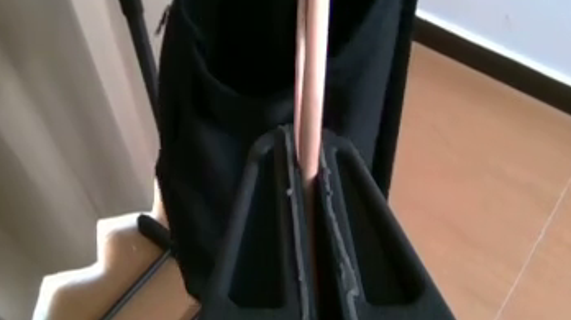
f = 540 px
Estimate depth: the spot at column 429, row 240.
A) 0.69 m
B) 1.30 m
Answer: B)
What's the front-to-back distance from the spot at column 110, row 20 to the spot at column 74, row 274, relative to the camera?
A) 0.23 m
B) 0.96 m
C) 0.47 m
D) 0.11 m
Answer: A)
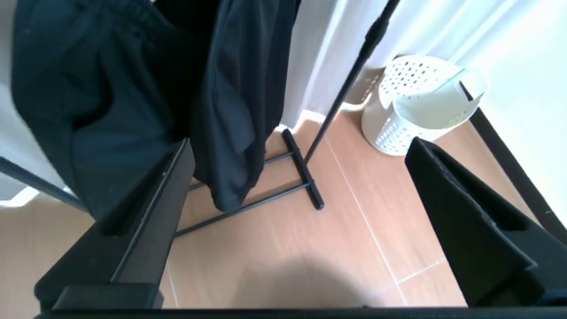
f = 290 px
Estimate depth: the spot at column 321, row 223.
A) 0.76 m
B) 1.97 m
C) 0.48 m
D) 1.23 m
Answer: D)
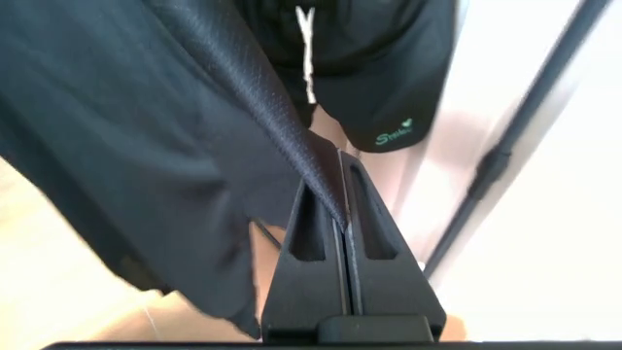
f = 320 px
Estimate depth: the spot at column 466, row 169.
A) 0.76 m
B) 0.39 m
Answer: A)
